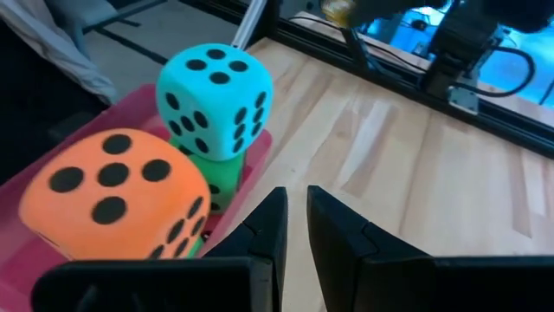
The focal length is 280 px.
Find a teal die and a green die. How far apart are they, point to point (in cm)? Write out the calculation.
Teal die: pixel (214, 87), depth ~ 22.5 cm
Green die: pixel (222, 172), depth ~ 27.4 cm
Difference in the image plane ~ 7.2 cm
Depth difference = 27.4 - 22.5 = 4.9 cm
Distance = sqrt(difference in the image plane**2 + depth difference**2) = sqrt(7.2**2 + 4.9**2) = 8.7 cm
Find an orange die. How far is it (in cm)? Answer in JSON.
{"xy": [114, 204], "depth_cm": 14.9}
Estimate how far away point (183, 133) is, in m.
0.26
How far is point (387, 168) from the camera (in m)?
0.42
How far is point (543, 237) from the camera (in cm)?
37.8
